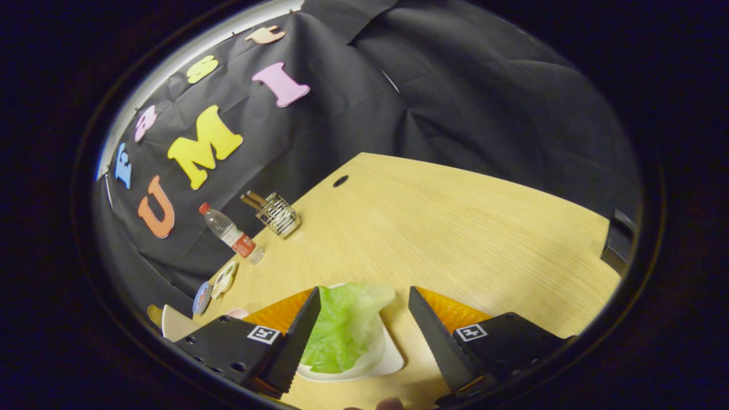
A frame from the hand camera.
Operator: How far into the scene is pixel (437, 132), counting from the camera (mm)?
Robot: I'd estimate 734 mm.
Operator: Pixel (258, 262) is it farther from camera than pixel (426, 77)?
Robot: Nope
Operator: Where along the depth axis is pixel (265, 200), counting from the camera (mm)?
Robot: It's roughly 393 mm from the lens.
